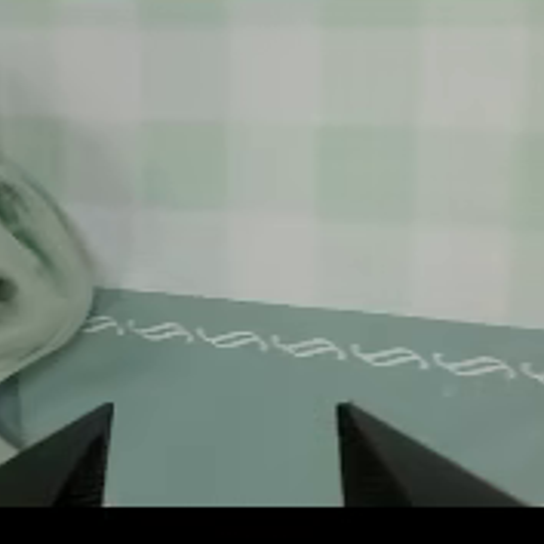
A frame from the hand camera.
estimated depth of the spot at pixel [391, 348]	12.7 inches
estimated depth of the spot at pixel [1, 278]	13.9 inches
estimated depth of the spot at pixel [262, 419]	13.4 inches
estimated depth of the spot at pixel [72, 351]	14.0 inches
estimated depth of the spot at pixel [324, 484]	13.4 inches
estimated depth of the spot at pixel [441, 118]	11.8 inches
